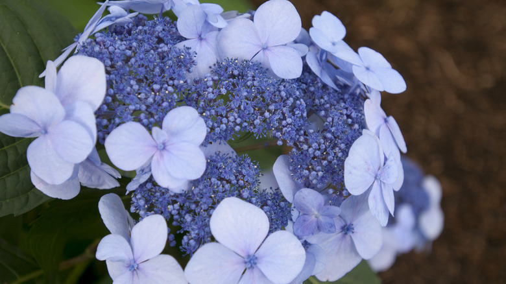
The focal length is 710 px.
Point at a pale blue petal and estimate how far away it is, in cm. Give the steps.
Pixel: (362, 165)
Endpoints: (353, 194), (370, 135)
Apparent size = sqrt((370 - 353)**2 + (194 - 135)**2) = 61 px
True size ~ 2.0 cm
Depth = focal length * true size / apparent size = 710 * 2.0 / 61 = 23.3 cm
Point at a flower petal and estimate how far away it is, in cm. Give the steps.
Pixel: (239, 225)
Endpoints: (216, 207), (261, 243)
Apparent size = sqrt((261 - 216)**2 + (243 - 207)**2) = 58 px
True size ~ 1.7 cm
Depth = focal length * true size / apparent size = 710 * 1.7 / 58 = 20.8 cm
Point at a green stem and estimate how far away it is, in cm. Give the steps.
Pixel: (256, 146)
Endpoints: (234, 150), (277, 142)
Apparent size = sqrt((277 - 234)**2 + (150 - 142)**2) = 44 px
True size ~ 1.6 cm
Depth = focal length * true size / apparent size = 710 * 1.6 / 44 = 25.8 cm
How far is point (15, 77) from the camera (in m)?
0.252
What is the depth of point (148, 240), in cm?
21.5
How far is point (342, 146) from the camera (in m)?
0.238
